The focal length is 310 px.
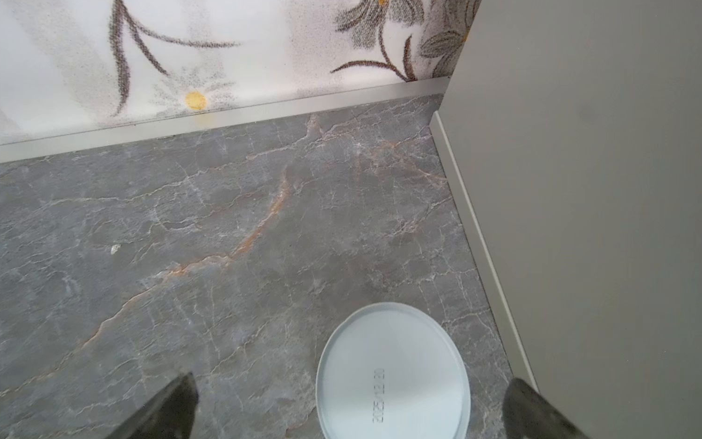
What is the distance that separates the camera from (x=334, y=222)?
25.4cm

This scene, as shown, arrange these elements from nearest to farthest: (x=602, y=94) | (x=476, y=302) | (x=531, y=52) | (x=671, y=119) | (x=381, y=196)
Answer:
1. (x=671, y=119)
2. (x=602, y=94)
3. (x=531, y=52)
4. (x=476, y=302)
5. (x=381, y=196)

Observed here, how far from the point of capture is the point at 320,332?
0.221 meters

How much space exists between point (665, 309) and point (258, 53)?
0.314 m

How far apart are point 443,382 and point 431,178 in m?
0.162

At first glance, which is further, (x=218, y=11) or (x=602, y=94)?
(x=218, y=11)

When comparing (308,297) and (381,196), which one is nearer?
(308,297)

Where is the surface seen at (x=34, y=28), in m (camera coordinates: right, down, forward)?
(-0.233, -0.132, 0.222)

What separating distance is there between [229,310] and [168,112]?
204 millimetres

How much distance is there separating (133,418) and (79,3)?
27.8cm

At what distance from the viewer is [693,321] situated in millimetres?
108

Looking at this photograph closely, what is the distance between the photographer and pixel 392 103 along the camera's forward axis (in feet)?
1.011

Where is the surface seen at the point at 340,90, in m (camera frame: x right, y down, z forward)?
(-0.011, -0.132, 0.336)

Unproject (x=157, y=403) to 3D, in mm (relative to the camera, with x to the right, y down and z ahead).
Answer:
(-49, 43, 79)

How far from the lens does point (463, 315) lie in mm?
231

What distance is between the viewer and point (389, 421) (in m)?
0.152

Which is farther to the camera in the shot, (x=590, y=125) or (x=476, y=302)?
(x=476, y=302)

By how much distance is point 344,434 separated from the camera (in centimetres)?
14.9

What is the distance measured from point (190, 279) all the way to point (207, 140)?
120 millimetres

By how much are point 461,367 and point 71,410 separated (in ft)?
0.773

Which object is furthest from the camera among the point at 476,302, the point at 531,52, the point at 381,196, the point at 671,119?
the point at 381,196

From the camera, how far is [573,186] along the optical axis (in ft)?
0.490

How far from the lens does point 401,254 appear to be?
0.809 feet
